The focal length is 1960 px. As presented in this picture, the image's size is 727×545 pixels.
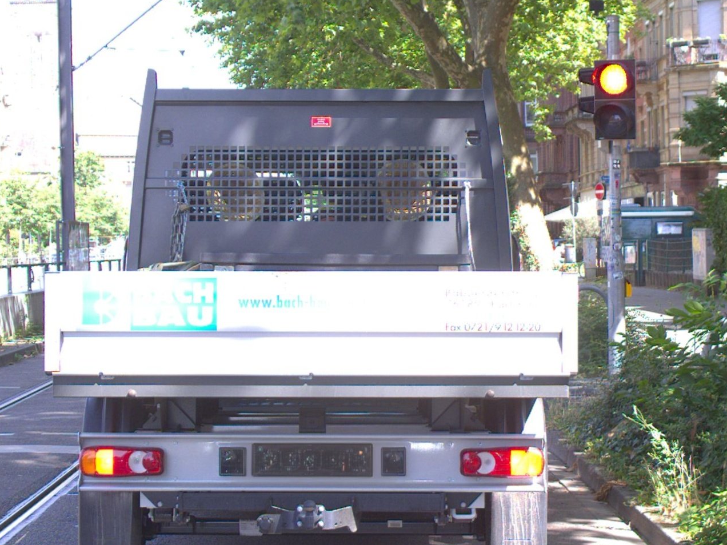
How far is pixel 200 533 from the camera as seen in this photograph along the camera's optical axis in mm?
8522

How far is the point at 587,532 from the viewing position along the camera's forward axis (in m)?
10.4

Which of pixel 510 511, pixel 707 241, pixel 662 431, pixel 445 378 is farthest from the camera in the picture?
pixel 707 241

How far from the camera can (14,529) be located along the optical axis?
34.3ft

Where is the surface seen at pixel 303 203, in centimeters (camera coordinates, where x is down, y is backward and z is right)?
(-35, -998, -30)

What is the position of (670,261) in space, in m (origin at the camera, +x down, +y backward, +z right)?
(-0.35, -61.10, 9.57)

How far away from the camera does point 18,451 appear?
14.3 metres

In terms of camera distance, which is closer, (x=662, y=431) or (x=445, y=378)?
(x=445, y=378)

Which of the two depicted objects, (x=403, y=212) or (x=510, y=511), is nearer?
(x=510, y=511)

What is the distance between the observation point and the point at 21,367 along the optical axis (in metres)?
24.5

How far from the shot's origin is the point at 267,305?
25.1 ft

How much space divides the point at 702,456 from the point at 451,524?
2.85m

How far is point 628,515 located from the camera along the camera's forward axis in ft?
36.1

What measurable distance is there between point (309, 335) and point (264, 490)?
0.81m

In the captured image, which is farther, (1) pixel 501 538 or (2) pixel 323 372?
(1) pixel 501 538

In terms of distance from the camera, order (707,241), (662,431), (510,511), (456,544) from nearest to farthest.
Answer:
(510,511) < (456,544) < (662,431) < (707,241)

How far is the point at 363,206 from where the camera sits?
1004 centimetres

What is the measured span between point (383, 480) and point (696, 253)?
46.8 meters

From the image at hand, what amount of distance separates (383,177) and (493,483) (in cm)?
246

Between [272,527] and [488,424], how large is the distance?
1.17 m

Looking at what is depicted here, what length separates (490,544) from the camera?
29.1 ft

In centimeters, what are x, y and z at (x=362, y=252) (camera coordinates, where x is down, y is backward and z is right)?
(-10, -1003, -1)

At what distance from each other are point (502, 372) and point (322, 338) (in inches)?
28.0
